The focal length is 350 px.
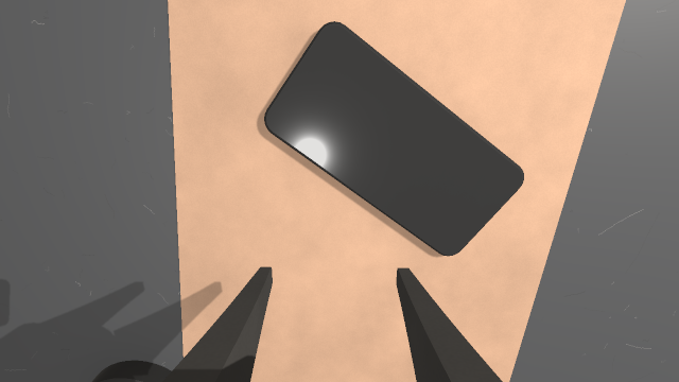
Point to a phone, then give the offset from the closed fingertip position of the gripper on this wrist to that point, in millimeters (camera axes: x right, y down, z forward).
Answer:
(390, 141), offset (34, -62, 88)

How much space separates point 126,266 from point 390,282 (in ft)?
0.641

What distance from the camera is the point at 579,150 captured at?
226 mm

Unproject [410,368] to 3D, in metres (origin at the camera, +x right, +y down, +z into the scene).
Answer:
(0.057, 0.142, 0.280)

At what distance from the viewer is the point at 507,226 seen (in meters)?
0.243

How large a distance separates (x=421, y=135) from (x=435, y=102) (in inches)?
0.83

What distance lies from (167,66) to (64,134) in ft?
0.281

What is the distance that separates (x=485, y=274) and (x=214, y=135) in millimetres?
212

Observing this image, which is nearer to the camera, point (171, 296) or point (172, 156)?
point (172, 156)

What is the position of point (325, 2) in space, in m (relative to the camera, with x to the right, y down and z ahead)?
(-0.008, -0.110, 0.203)

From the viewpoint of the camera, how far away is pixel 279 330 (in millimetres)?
272

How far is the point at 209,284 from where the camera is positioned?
0.261 metres

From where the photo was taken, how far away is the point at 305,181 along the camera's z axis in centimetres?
23.6

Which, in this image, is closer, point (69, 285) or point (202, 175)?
point (202, 175)

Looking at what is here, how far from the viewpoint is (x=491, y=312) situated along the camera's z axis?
0.263 metres

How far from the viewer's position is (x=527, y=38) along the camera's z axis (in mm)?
207

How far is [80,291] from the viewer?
26.5cm
